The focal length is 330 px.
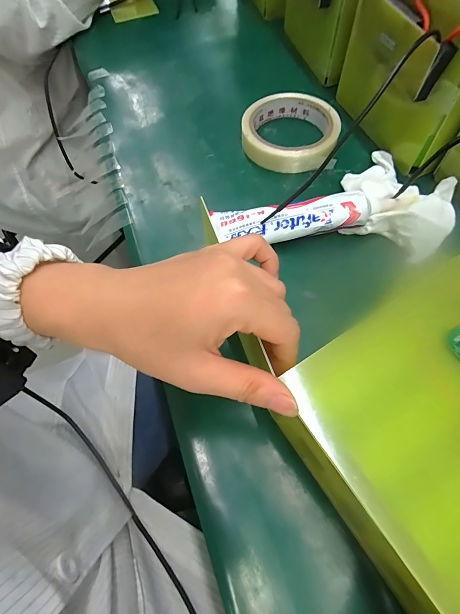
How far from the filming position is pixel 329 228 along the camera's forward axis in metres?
0.282

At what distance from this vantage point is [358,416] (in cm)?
16.1

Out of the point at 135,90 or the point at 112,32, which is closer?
the point at 135,90

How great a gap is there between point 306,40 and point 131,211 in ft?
1.004

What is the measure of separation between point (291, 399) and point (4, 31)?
574 millimetres

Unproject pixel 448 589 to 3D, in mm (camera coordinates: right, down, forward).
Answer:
(86, 111, 131)

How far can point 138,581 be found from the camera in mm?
302

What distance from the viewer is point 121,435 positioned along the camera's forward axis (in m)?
0.386

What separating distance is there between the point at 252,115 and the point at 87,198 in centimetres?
44.0

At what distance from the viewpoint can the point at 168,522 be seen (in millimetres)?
355

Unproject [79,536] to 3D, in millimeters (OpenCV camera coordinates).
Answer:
(-117, 178, 259)

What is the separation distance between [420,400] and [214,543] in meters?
0.144

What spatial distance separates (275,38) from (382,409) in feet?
1.712

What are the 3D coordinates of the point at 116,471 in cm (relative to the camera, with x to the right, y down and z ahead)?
(-12.5, 18.2, 36.8)

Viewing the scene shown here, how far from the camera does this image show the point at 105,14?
0.499 m

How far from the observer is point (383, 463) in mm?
152

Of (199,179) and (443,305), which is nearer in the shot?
(443,305)

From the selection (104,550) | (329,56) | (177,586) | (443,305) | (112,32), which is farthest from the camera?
(112,32)

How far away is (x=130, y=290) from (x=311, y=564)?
0.185 meters

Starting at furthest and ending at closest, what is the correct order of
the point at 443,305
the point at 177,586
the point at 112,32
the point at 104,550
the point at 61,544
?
the point at 112,32 > the point at 177,586 > the point at 104,550 > the point at 61,544 > the point at 443,305

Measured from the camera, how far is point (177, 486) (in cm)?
46.6

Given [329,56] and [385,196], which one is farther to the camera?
[329,56]

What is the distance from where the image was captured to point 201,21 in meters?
0.491
